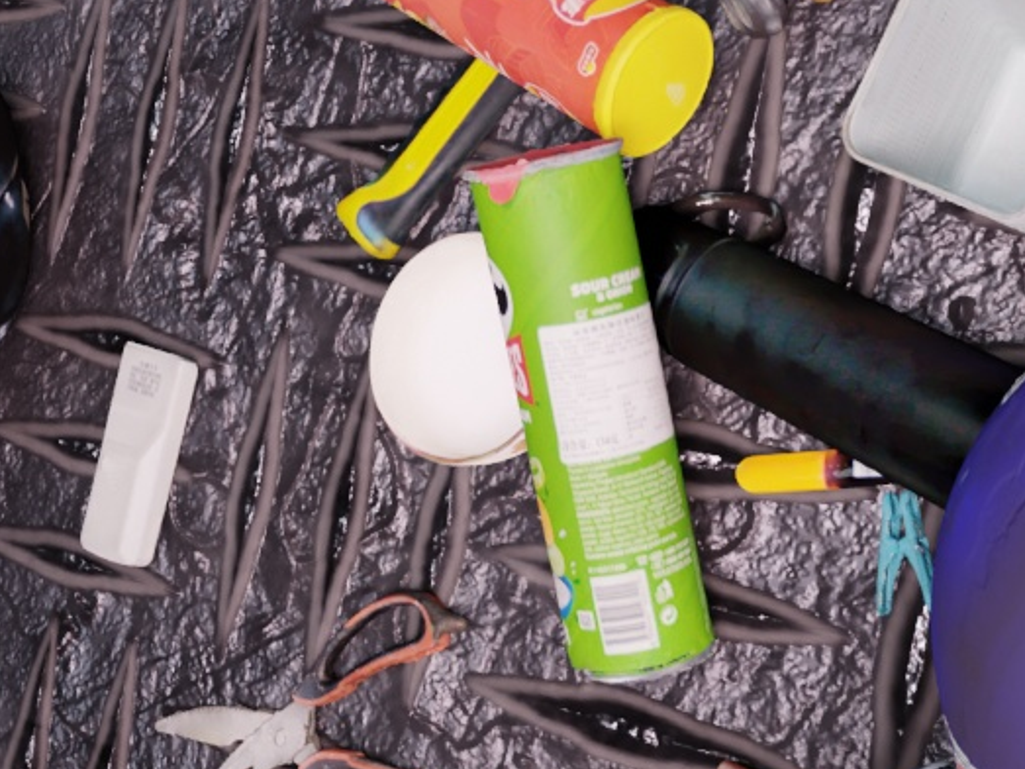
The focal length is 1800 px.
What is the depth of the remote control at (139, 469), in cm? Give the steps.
Edges: (164, 350), (115, 564)
Real size across the view ≈ 12.6 cm
Size in pixels = √((164 - 115)² + (564 - 350)²) = 220 px
Depth = focal length × real size / size in pixels = 1800 × 12.6 / 220 = 103.1 cm
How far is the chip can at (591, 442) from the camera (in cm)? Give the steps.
Edges: (543, 150), (653, 676)
Real size across the view ≈ 24.0 cm
Size in pixels = √((653 - 543)² + (676 - 150)²) = 537 px
Depth = focal length × real size / size in pixels = 1800 × 24.0 / 537 = 80.4 cm
